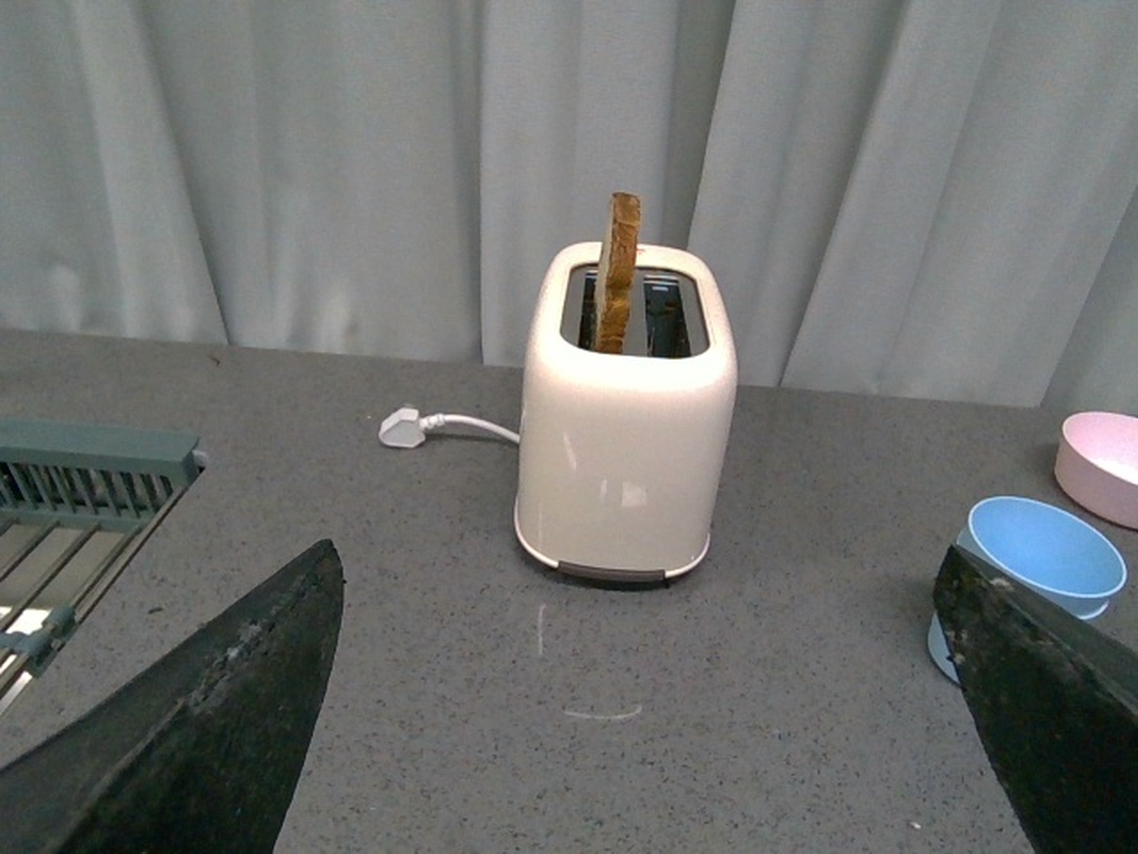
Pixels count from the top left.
Keeping the blue cup seen at (1044,547) where it is, which way must the toaster seen at (626,427) be moved to reach it, right or left? right
I'm curious, is the toaster seen at (626,427) wider than 30 centimetres? No.
